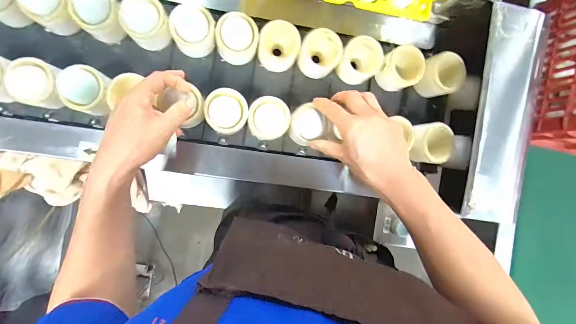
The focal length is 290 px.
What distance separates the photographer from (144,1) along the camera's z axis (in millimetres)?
387

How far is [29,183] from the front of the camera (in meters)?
0.661

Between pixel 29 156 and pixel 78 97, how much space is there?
338 mm

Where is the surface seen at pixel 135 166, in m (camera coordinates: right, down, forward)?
(-0.170, 0.005, 0.320)

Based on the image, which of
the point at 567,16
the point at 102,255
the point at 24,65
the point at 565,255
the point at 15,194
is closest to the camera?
the point at 102,255

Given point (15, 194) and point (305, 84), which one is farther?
point (15, 194)

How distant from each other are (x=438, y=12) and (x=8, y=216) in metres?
1.599

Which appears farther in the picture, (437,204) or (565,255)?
(565,255)

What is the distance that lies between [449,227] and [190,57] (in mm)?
419

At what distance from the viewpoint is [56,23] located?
0.391 meters

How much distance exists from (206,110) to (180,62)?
108 millimetres

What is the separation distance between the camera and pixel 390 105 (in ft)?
1.597

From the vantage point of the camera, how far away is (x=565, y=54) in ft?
1.764

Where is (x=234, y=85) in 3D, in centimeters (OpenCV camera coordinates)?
(-8.5, -12.1, 46.0)

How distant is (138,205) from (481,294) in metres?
0.680

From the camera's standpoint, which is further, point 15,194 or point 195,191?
point 15,194

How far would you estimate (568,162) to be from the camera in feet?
2.380

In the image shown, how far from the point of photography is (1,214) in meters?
1.152

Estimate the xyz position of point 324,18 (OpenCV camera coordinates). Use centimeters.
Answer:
(6.3, -25.0, 50.4)

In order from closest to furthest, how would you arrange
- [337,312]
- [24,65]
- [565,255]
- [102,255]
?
[337,312], [102,255], [24,65], [565,255]

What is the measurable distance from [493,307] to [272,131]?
32.6 centimetres

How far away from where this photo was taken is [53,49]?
436 millimetres

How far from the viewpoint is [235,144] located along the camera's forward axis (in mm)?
459
